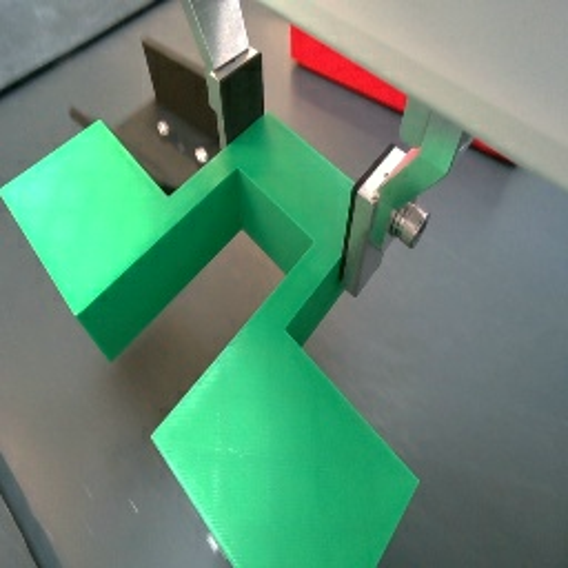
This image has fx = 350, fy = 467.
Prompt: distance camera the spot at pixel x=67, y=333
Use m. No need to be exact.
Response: 0.23 metres

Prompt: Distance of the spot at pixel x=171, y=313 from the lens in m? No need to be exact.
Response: 0.23 metres

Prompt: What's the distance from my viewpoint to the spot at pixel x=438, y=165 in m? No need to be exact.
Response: 0.10 metres

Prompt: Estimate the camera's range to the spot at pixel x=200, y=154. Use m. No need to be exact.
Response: 0.29 metres

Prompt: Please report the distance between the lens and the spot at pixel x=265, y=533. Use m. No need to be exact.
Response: 0.10 metres

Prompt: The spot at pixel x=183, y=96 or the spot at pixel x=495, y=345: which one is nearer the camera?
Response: the spot at pixel x=495, y=345

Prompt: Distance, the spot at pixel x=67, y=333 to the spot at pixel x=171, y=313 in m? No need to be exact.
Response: 0.07 metres

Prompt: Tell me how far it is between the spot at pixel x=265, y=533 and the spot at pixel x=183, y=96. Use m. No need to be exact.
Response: 0.28 metres

